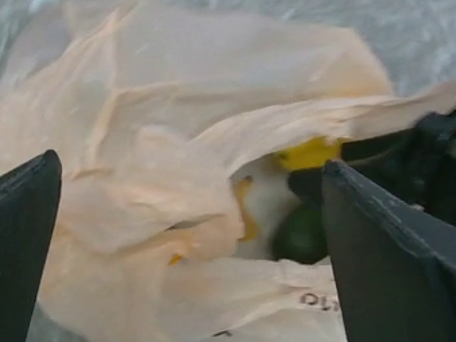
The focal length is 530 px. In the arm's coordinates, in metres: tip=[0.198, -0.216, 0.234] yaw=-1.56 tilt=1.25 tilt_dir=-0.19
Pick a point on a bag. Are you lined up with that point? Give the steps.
Bag: at (163, 103)
Going straight down, the gripper lands at: (73, 209)
Gap right in the image ≈ 0.045 m
Gap up in the image ≈ 0.061 m
Image right, in the arm's axes = (cos(yaw), sin(yaw)) = (cos(-1.56), sin(-1.56)) = (0.011, -1.000)
Image up, in the arm's axes = (-sin(yaw), cos(yaw)) = (1.000, 0.011)
Move = gap right × image right + gap up × image up = 0.045 × (0.011, -1.000) + 0.061 × (1.000, 0.011) = (0.061, -0.044) m
Target = tip + move = (0.198, -0.216) + (0.061, -0.044) = (0.259, -0.260) m
Length of the move = √(0.061² + (-0.044)²) = 0.075 m
Lined up (within 0.02 m)? 0.075 ≥ 0.02, so no
